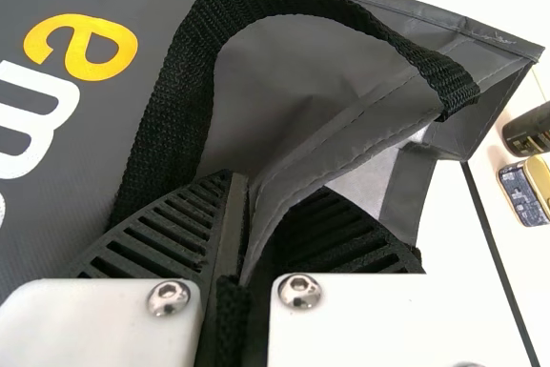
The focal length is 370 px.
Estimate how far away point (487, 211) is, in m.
0.52
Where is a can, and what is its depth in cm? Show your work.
Pixel: (535, 196)
Opposite edges: (516, 163), (549, 222)
Size in the image = √((549 − 516)² + (222 − 163)²) = 68 px
True size ≈ 9.1 cm
Distance from the camera = focal length × true size ÷ size in the image = 370 × 9.1 ÷ 68 = 49.5 cm
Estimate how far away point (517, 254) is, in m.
0.52
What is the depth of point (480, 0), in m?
0.50
